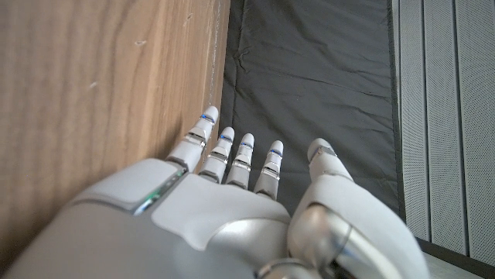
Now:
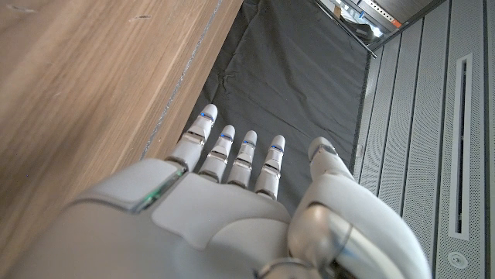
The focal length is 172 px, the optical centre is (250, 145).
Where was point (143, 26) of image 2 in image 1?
[192, 31]
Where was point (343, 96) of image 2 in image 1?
[367, 27]
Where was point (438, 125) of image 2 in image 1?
out of view
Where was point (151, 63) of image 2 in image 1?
[200, 65]
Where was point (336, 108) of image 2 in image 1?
[362, 44]
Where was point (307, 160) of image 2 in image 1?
[346, 111]
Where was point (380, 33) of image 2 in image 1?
out of view
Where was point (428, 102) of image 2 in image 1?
out of view
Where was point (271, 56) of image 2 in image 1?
[279, 15]
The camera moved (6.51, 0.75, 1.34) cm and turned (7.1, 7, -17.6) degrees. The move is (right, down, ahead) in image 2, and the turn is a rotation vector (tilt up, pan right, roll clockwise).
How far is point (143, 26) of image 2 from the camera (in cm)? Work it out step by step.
Same point in image 1: (192, 31)
Lens distortion: small, but non-square pixels can throw off triangulation
Depth ≈ 19.2 cm
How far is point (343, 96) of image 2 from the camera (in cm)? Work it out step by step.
Same point in image 1: (367, 27)
Lens distortion: small, but non-square pixels can throw off triangulation
Depth ≈ 92.6 cm
